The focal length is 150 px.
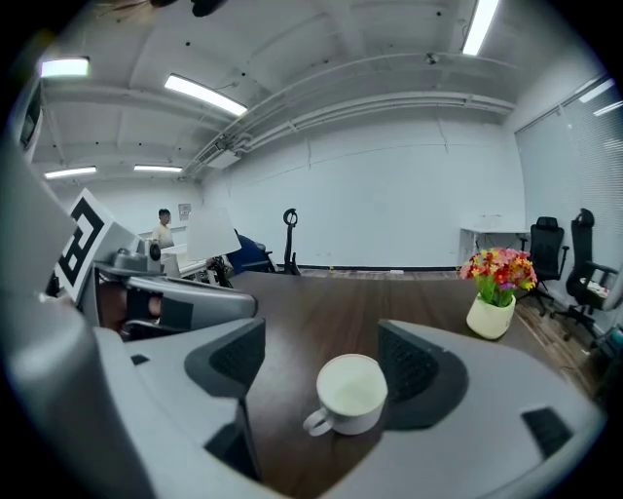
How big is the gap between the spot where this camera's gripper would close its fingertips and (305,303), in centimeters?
38.3

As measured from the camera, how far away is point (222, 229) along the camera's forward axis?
17.80 inches

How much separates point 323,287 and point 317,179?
2543 mm

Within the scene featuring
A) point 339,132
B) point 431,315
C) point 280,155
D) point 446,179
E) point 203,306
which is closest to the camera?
point 203,306

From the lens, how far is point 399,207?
2.189m

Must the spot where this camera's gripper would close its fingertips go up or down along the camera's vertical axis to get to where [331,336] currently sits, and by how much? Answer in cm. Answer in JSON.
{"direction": "down", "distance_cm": 15.1}

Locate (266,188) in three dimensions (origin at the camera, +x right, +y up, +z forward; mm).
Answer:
(-1206, 1404, 3148)

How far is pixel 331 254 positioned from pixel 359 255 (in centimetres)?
54.6

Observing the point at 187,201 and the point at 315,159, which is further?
the point at 187,201

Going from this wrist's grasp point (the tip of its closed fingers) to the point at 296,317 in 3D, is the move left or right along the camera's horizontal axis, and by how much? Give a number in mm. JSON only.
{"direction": "left", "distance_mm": 56}

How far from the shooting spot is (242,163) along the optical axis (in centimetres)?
330.6

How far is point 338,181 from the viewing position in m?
2.507

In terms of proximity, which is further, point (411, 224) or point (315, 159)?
point (315, 159)

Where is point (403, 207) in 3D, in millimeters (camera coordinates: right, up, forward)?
(1391, 691, 2163)

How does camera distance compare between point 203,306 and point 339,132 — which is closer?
point 203,306

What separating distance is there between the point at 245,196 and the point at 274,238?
1.419m

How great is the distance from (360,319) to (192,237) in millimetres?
585

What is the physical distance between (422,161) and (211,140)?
3933 mm

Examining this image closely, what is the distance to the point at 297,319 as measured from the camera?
0.389 m

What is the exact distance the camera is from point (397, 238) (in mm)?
2310

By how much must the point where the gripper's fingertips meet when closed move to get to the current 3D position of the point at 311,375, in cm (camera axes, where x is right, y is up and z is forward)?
(-0.5, -17.6, 11.1)

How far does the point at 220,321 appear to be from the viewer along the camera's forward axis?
93 millimetres

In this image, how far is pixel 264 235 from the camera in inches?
134.75

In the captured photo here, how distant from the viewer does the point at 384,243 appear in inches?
95.26

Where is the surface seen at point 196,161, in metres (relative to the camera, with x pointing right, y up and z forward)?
(-3.379, 2.433, 3.000)

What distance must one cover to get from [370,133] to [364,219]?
61.75 inches

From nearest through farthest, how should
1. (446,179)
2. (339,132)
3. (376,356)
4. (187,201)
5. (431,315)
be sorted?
(376,356), (431,315), (446,179), (339,132), (187,201)
